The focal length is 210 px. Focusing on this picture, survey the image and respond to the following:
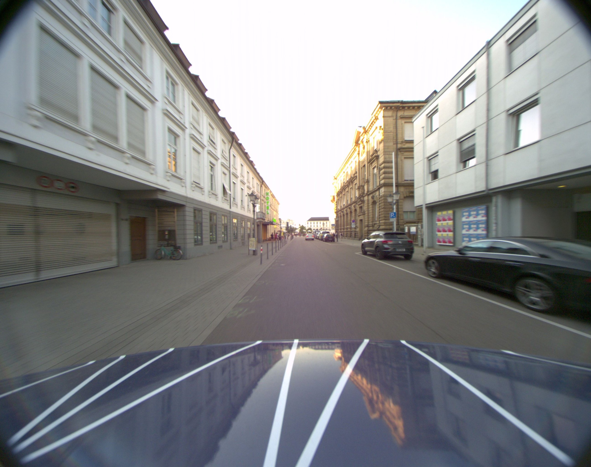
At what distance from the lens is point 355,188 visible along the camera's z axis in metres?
40.0

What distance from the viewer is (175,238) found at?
40.8 ft

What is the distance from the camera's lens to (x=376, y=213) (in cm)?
3017

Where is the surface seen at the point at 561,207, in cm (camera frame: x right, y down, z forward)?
(1336, -145, 1048)

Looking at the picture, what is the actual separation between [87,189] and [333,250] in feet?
50.8

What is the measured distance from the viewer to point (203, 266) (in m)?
10.7

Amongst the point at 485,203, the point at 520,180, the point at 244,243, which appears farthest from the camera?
the point at 244,243

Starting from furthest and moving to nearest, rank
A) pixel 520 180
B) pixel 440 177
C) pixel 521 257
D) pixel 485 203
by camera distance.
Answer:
pixel 440 177, pixel 485 203, pixel 520 180, pixel 521 257

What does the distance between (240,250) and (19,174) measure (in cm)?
1397

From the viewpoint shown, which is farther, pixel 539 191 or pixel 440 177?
pixel 440 177

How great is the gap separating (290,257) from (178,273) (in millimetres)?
6884

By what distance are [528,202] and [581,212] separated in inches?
87.2

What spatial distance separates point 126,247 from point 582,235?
72.5 ft

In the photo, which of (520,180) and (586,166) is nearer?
(586,166)

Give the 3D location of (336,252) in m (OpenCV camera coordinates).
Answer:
(3.14, 1.34, 16.27)

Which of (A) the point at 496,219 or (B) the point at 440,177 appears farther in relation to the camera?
(B) the point at 440,177

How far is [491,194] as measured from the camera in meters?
11.4

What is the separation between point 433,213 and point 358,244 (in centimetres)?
1007

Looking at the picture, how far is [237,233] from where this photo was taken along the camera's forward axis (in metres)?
22.8

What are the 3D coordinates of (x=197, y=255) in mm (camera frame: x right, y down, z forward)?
(-6535, 1287, 13617)

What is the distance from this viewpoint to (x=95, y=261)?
32.9ft

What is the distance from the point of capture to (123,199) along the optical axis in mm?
9936

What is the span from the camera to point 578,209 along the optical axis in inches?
401
